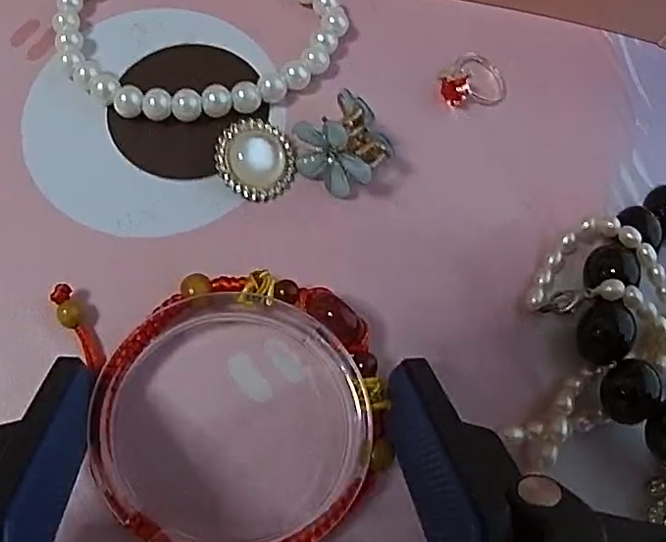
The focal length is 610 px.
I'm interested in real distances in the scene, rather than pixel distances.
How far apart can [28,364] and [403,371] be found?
8.0 cm

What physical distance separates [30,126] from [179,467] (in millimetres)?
92

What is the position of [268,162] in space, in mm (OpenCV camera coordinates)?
(-15, -25, 140)

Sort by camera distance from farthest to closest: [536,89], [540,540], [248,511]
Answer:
[536,89], [248,511], [540,540]

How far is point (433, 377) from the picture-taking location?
11.3cm

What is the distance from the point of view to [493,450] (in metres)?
0.092

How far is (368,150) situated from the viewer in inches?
5.35

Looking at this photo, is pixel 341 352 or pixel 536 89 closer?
pixel 341 352

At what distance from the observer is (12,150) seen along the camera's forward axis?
134mm

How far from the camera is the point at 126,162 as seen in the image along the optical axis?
13.8cm

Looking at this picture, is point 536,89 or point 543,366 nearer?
point 543,366

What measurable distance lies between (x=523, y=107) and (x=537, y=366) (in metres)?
0.072

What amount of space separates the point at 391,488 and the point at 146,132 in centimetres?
10.2

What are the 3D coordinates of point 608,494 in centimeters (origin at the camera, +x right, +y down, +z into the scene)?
(7.0, 5.6, 13.3)

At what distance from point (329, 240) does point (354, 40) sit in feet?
0.197

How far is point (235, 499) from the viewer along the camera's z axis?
12.0 cm

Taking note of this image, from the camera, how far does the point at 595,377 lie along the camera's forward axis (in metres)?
0.137

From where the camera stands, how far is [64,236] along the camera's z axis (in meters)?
0.130

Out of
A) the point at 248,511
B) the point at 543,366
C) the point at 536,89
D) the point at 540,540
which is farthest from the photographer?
the point at 536,89

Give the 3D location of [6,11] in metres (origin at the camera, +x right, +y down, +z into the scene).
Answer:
(-0.094, -0.076, 0.146)

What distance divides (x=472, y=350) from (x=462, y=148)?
0.172ft

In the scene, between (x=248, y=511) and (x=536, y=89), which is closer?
(x=248, y=511)

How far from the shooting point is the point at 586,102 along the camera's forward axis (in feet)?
0.549
